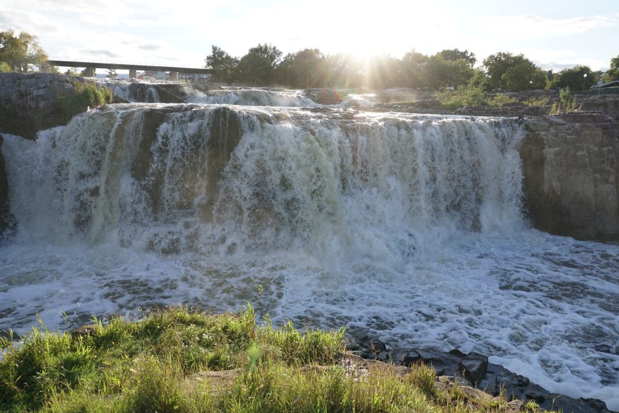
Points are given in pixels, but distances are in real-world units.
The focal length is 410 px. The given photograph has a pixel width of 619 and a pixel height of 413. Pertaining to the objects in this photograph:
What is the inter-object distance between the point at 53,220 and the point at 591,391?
1296cm

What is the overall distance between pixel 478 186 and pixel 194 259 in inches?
377

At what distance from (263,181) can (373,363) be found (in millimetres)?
7377

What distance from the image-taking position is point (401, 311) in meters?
8.24

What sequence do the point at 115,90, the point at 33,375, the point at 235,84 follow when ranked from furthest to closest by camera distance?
the point at 235,84, the point at 115,90, the point at 33,375

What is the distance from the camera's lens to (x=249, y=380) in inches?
152

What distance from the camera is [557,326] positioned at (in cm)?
782

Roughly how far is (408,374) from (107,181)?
33.0 ft

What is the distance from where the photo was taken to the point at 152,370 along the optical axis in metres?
3.74

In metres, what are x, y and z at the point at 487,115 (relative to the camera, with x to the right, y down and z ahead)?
(7.67, -3.95, 18.06)

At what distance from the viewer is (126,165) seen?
11.8 metres

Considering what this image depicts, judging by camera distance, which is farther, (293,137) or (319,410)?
(293,137)

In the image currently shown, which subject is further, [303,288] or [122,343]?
[303,288]

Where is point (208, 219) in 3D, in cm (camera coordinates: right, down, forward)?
(-282, 38, 1154)

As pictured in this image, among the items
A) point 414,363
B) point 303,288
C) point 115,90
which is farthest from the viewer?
point 115,90

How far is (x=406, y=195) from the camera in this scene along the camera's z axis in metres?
13.0

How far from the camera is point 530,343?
23.6ft

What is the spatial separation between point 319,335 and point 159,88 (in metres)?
18.9

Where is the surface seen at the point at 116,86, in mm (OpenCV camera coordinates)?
(-9342, -5827, 19943)

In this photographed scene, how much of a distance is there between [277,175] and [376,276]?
4127 millimetres

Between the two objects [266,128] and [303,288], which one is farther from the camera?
[266,128]

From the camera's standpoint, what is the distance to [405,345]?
6983 millimetres

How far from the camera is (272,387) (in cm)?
369
